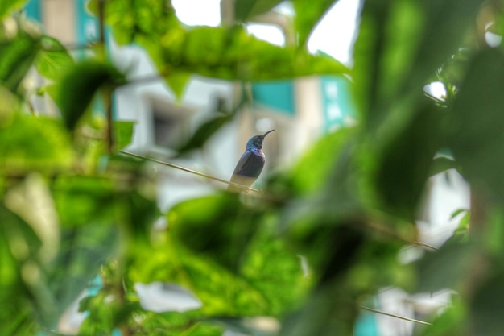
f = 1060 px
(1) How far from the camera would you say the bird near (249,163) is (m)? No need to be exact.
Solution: 1.40 meters
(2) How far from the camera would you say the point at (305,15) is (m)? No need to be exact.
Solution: 0.90 meters
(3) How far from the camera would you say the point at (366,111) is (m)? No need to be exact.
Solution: 0.74 meters
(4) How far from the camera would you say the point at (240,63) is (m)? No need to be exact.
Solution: 1.13 meters
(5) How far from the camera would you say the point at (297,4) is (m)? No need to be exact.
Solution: 0.90 meters
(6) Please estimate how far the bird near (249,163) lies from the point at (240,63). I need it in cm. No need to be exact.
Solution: 30 centimeters
